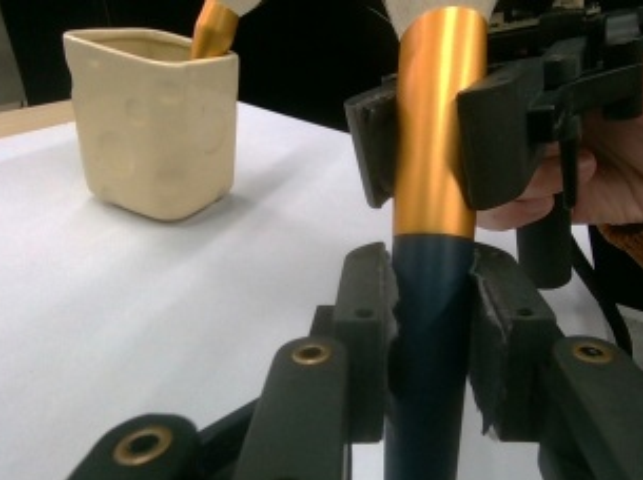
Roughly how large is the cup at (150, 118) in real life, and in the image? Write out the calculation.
True size ≈ 13.3 cm
Edge pixels: (150, 30), (150, 215)
Size in the image = 215 - 30 = 185 px
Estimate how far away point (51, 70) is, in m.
1.128
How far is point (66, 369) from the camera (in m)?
0.203
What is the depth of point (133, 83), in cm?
26.2
